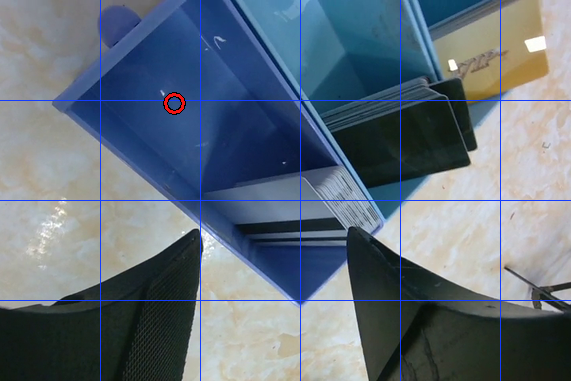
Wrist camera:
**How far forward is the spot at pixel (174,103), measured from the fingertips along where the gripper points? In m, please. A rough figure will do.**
0.09

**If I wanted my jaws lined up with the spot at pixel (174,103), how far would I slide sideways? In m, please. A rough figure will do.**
0.06 left

